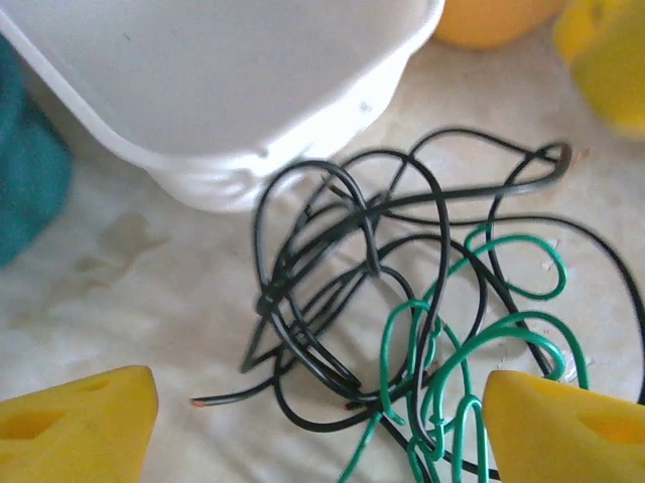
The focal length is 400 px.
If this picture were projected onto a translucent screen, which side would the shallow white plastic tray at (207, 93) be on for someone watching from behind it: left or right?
right
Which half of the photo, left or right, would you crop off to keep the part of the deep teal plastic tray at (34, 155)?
right
